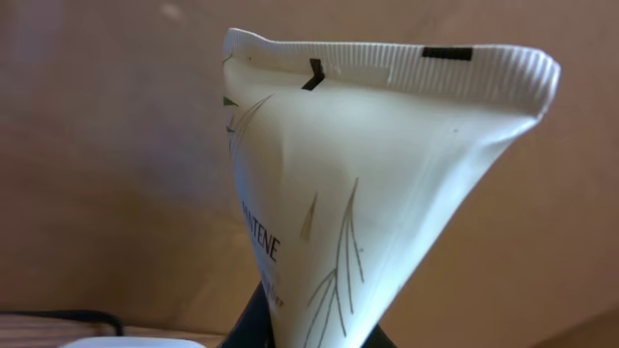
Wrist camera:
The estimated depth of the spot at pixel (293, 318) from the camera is 6.3 centimetres.
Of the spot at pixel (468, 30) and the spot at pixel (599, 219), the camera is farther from the spot at pixel (599, 219).
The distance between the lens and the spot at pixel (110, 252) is 20.0 centimetres.
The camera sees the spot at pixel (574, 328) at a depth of 60.4 centimetres.
